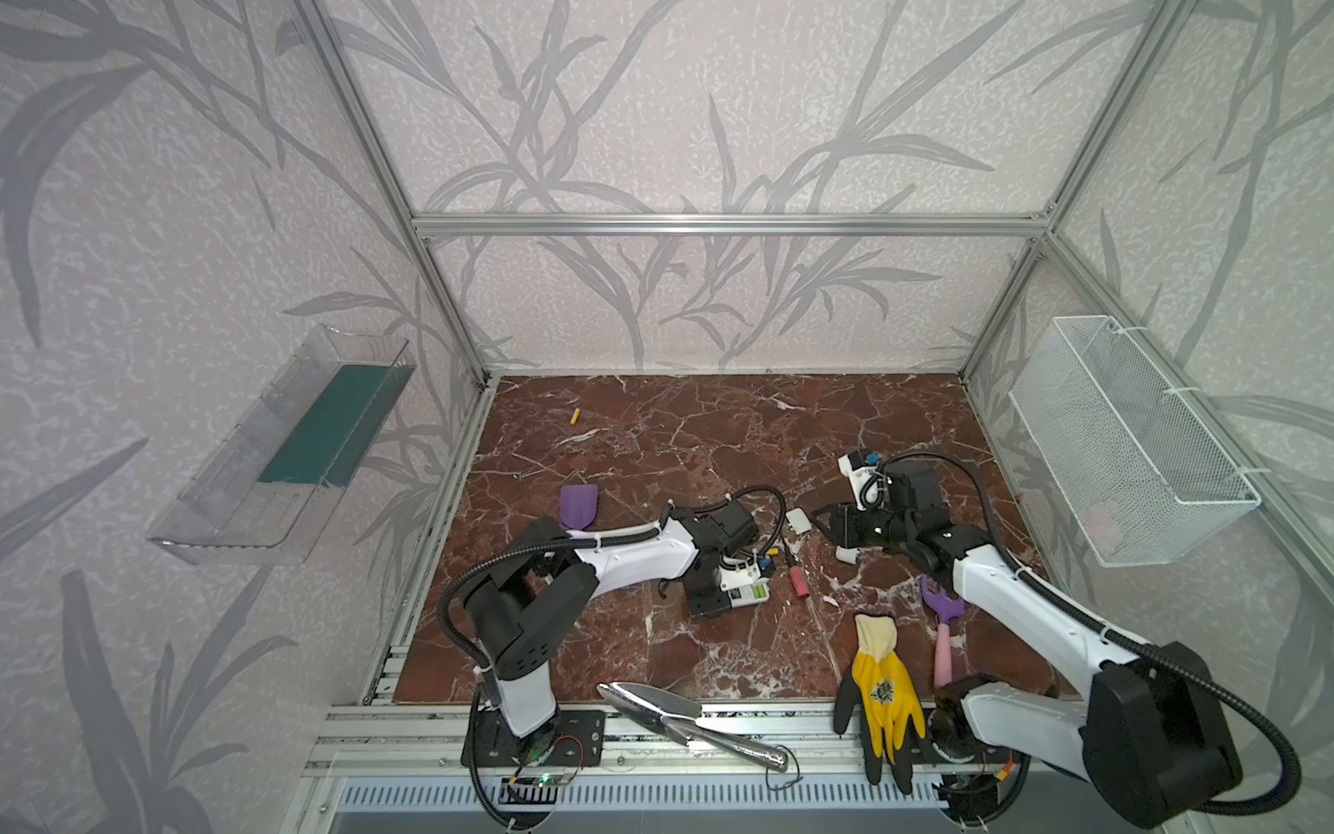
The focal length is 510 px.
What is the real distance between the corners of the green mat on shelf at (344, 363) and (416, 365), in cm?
12.9
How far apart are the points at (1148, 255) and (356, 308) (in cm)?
126.8
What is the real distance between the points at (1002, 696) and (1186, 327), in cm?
58.1
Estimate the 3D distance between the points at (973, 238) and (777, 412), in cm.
53.0
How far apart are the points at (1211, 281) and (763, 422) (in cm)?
74.9
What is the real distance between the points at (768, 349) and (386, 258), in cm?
81.0
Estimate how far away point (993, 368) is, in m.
1.206
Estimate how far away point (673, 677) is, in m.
0.818
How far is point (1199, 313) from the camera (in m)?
0.710
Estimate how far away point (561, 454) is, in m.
1.102
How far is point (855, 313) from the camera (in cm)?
117.3
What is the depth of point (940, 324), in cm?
119.0
